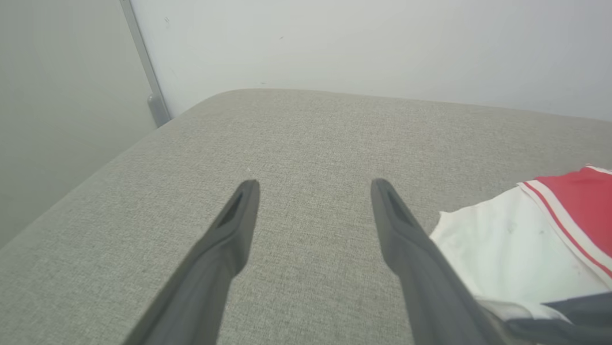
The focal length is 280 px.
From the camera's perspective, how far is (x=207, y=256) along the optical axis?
0.074m

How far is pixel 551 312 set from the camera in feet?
0.495

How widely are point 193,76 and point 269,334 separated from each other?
0.766 metres

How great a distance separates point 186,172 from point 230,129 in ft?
0.311

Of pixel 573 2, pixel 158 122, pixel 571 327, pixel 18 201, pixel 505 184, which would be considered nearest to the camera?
pixel 571 327

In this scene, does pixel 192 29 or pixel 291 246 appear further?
pixel 192 29

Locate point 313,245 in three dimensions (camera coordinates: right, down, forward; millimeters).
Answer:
(6, 56, 217)

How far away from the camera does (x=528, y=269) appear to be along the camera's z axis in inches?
7.03

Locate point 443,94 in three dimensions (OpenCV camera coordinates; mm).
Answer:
(298, -171, 590)

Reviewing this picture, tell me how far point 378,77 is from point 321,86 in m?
0.136

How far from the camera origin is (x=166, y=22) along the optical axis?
2.330 feet

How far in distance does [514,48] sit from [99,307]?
701 millimetres

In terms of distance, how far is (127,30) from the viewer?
0.709 meters

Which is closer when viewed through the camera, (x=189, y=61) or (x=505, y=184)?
(x=505, y=184)

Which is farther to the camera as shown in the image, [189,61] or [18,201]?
[189,61]

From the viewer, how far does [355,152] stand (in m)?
0.306

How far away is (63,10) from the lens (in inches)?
22.30

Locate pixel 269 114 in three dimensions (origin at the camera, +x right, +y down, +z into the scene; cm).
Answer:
(-5.2, -8.3, 40.6)

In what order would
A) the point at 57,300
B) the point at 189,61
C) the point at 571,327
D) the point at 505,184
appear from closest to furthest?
the point at 571,327 < the point at 57,300 < the point at 505,184 < the point at 189,61

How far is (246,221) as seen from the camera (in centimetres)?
8.9

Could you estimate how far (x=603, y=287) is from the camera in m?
0.160

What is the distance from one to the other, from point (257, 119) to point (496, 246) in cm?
31.4

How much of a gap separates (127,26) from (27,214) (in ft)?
1.594
